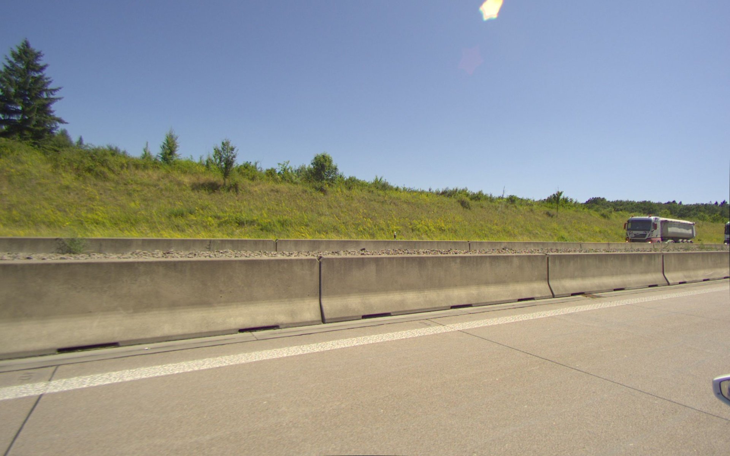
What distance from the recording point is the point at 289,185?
35340mm

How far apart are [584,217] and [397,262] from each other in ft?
209

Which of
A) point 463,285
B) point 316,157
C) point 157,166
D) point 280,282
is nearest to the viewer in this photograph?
point 280,282

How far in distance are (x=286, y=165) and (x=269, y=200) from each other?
7382 mm

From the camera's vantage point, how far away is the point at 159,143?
1287 inches

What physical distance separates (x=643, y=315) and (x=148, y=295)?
330 inches

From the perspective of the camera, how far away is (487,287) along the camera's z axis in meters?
8.07

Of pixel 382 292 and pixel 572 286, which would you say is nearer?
pixel 382 292

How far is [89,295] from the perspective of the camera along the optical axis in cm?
450

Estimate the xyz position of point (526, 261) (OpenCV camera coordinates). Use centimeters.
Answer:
(373, 69, 878)

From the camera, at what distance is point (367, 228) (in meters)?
33.6

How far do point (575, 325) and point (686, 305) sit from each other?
4118 millimetres

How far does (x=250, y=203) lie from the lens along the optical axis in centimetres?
3085

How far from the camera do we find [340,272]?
6.28m

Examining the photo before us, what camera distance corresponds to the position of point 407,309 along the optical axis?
6.81 m

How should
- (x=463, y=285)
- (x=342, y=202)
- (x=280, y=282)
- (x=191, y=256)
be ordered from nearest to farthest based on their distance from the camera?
(x=280, y=282)
(x=191, y=256)
(x=463, y=285)
(x=342, y=202)

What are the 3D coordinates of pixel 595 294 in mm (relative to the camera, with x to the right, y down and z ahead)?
(5642, 1528, 9279)

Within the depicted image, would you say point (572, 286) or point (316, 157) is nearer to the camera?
point (572, 286)

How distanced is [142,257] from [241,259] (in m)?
1.85

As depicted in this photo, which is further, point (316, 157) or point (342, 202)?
point (316, 157)

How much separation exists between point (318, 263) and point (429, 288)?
2.39 metres

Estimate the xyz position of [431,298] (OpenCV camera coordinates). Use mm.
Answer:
(1230, 1253, 7208)

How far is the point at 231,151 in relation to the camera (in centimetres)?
3100
